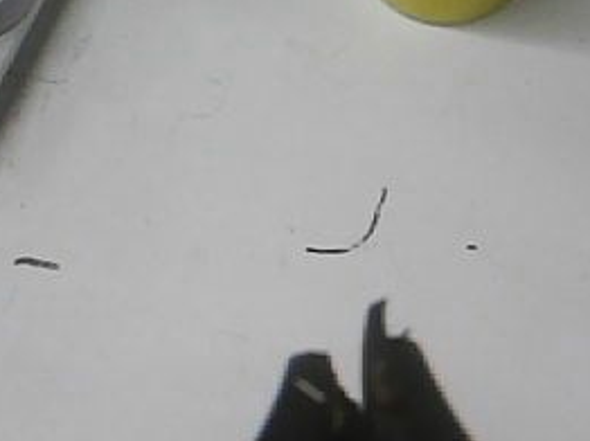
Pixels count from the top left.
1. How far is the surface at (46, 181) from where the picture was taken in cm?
About 39.7 cm.
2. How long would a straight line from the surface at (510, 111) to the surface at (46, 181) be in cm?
Around 16.9 cm, point to point.
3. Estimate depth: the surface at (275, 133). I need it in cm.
40.3 cm from the camera.
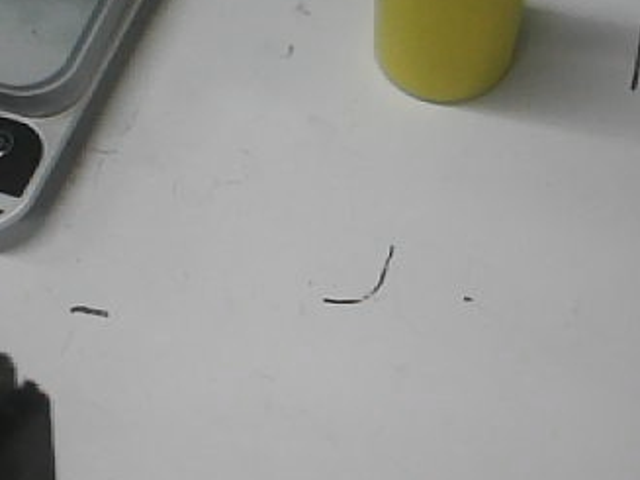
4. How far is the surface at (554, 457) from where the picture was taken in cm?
About 35.3 cm.
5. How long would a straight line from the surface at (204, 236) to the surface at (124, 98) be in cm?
Around 8.0 cm, point to point.
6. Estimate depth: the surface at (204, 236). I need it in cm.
39.8 cm from the camera.
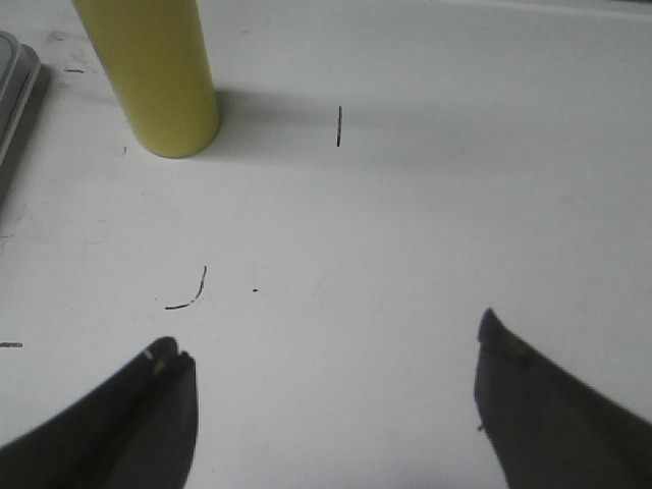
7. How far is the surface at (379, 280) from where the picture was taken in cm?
About 33.4 cm.
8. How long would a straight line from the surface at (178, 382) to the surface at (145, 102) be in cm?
Around 24.6 cm, point to point.
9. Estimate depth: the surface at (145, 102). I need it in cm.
31.0 cm from the camera.
